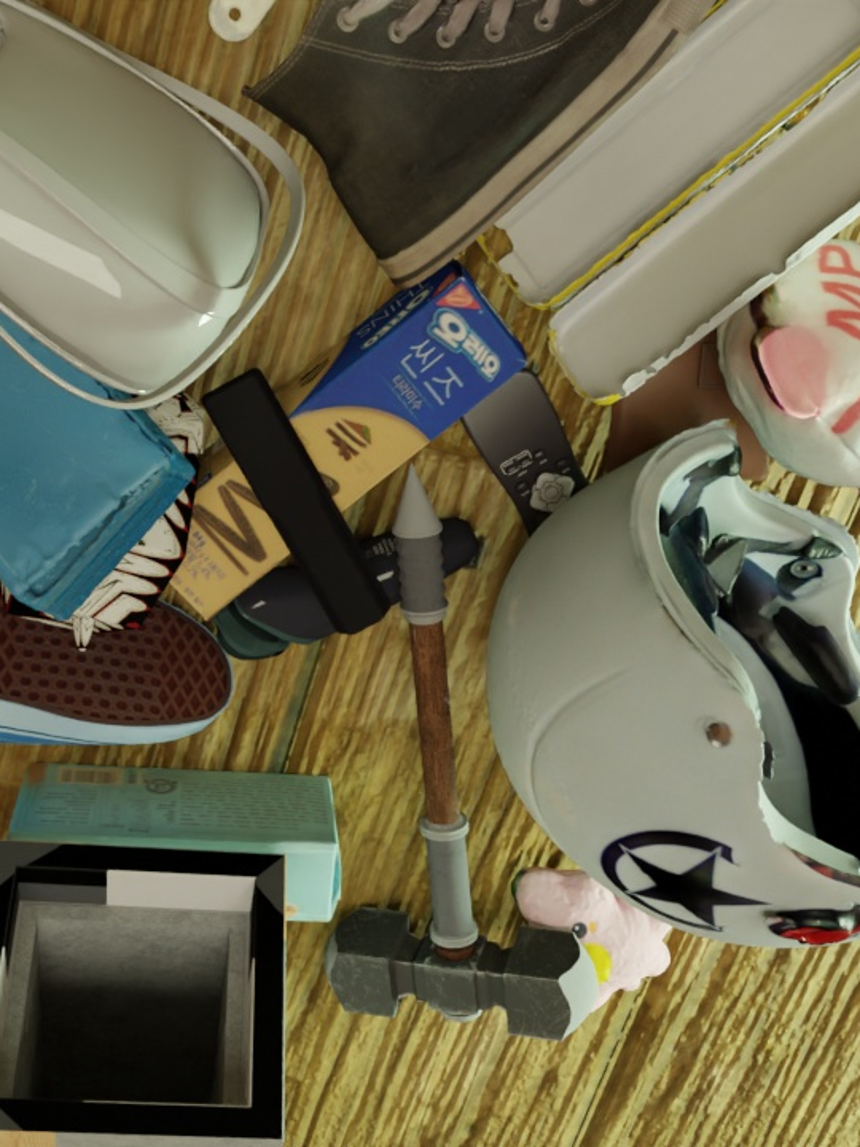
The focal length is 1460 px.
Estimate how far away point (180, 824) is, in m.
0.76
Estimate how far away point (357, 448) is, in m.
0.69
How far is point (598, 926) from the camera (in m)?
0.81
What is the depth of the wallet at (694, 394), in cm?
73.9
